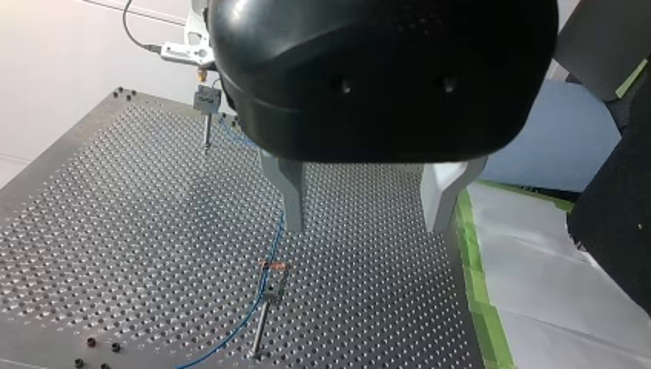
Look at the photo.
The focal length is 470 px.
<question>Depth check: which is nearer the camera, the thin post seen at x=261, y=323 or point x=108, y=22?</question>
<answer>The thin post seen at x=261, y=323.</answer>
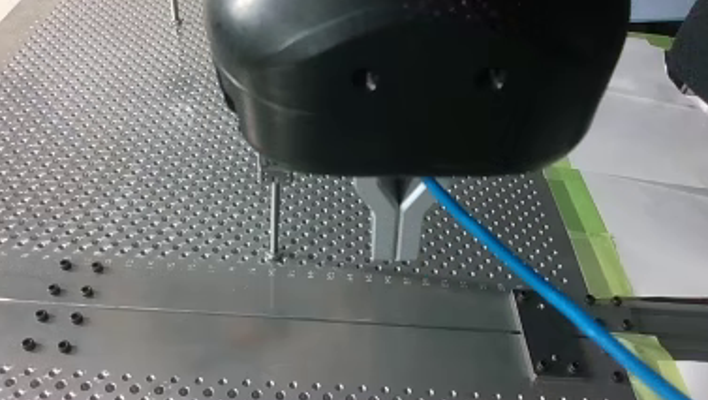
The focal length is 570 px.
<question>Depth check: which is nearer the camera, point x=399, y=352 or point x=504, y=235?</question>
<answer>Point x=399, y=352.</answer>
